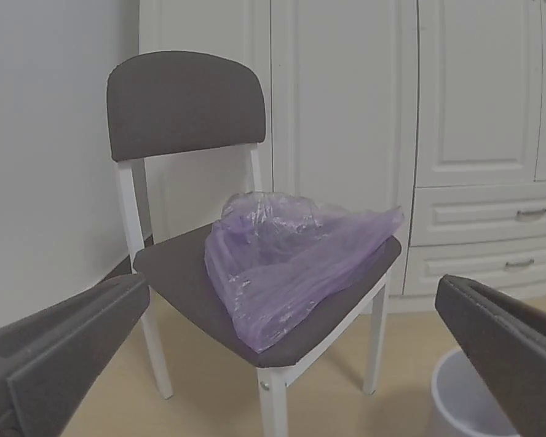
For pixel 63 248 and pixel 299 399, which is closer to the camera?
pixel 299 399

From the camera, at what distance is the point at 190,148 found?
635mm

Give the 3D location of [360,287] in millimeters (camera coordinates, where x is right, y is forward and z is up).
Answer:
(127, 475, -105)

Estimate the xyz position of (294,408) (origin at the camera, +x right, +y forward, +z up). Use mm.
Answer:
(47, 747, -460)

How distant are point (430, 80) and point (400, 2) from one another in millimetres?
225

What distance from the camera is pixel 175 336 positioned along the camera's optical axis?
0.978 m

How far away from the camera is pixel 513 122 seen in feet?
2.412

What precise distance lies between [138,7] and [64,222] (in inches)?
34.81

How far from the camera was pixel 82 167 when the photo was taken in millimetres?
951

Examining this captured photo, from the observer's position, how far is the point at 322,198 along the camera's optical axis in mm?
896

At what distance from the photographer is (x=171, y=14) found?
0.744 m

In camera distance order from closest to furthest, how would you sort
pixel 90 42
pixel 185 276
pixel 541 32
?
1. pixel 185 276
2. pixel 541 32
3. pixel 90 42

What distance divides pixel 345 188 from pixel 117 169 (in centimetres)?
58.4

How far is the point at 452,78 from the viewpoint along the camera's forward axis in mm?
714

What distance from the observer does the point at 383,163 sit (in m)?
0.832

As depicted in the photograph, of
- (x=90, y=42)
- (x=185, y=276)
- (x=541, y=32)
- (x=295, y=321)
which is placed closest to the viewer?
(x=295, y=321)

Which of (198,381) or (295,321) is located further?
(198,381)

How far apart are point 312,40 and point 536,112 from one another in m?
0.692

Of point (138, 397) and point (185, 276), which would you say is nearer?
point (185, 276)

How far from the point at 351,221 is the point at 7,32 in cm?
91.8

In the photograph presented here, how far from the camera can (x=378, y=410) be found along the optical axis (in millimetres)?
715

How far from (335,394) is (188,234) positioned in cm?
53.1

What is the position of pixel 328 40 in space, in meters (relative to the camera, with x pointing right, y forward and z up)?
(0.142, 0.721, 0.451)
